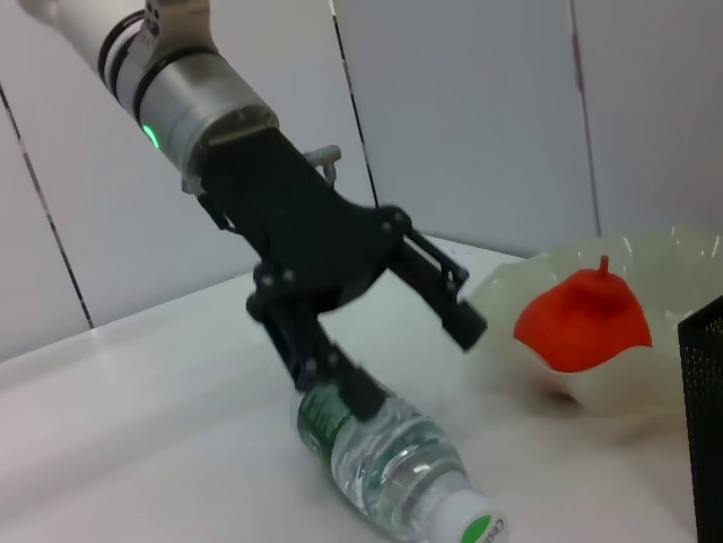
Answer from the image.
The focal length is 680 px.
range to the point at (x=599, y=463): 38.3 centimeters.
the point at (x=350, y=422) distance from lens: 37.0 centimeters.
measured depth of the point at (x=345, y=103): 92.4 centimeters.
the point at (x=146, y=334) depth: 75.0 centimeters.
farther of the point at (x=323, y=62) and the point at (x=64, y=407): The point at (x=323, y=62).
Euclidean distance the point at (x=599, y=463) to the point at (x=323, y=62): 66.9 centimeters.
